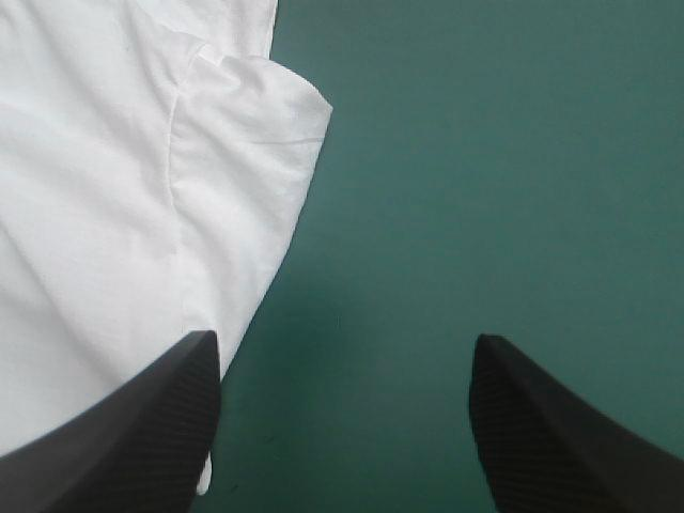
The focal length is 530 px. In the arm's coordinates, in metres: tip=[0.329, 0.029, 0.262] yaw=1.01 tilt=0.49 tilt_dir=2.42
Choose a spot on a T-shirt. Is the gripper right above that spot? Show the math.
T-shirt: pixel (119, 204)
Spot straight below the gripper: (314, 327)
Gap right in the picture ≈ -0.104 m
Gap up in the picture ≈ 0.064 m
Picture right, in the arm's axes = (cos(yaw), sin(yaw)) = (cos(1.01), sin(1.01)) = (0.532, 0.847)
Picture up, in the arm's axes = (-sin(yaw), cos(yaw)) = (-0.847, 0.532)
Move = gap right · picture right + gap up · picture up = -0.104 · (0.532, 0.847) + 0.064 · (-0.847, 0.532) = (-0.110, -0.054) m
New position = tip + move = (0.329, 0.029) + (-0.110, -0.054) = (0.219, -0.025) m
Length of the move = √((-0.110)² + (-0.054)²) = 0.123 m
Lined up (within 0.02 m)? 0.123 ≥ 0.02, so no
